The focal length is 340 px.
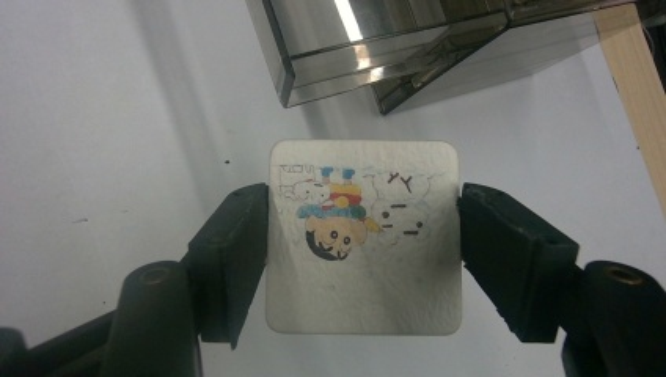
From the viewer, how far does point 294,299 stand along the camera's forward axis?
0.086 meters

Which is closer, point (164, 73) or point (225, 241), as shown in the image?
point (225, 241)

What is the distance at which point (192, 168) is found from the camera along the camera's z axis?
179mm

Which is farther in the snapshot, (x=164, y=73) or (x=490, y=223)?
(x=164, y=73)

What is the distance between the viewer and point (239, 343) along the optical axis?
0.580 feet

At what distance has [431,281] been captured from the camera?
3.41 inches

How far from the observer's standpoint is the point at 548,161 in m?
0.245

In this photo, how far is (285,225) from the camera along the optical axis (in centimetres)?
8.8

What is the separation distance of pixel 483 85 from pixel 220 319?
0.217 metres

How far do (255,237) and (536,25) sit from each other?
0.125 metres

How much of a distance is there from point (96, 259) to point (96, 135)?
61 mm

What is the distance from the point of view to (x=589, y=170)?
0.255m

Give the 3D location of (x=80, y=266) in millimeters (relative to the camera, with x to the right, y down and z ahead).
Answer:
(-119, 37, 160)

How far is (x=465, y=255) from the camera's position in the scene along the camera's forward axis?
8.7cm

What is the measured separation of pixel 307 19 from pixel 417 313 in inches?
7.17

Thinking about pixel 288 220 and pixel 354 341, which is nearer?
pixel 288 220

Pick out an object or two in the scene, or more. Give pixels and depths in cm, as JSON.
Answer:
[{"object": "cartoon card", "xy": [362, 236], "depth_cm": 8.7}, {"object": "open drawer", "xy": [393, 40], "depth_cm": 10.9}]

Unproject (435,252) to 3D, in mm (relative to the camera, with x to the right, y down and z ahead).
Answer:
(26, 16, 87)
